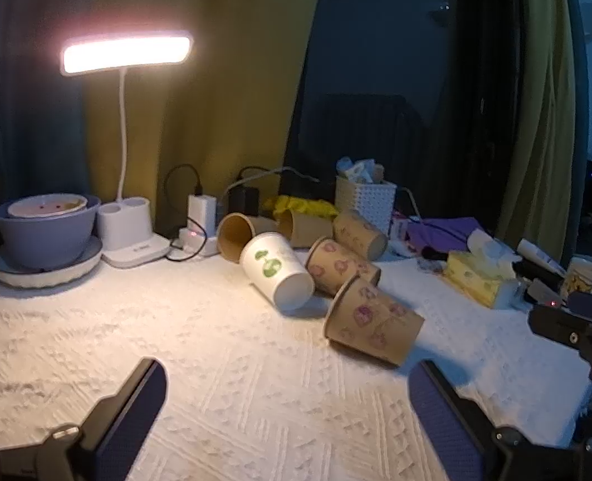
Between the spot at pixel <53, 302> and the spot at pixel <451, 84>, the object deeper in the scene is the spot at pixel <451, 84>.
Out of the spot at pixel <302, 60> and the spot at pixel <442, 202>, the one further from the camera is the spot at pixel <442, 202>.
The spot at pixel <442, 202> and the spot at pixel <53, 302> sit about 130.9 centimeters from each other.
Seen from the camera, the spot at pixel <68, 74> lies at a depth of 27.8 centimeters.
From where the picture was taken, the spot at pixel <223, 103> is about 53.0 centimeters away.
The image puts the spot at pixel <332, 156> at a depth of 83.7 centimeters.
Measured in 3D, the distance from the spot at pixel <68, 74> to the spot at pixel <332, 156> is 65.2 centimeters.
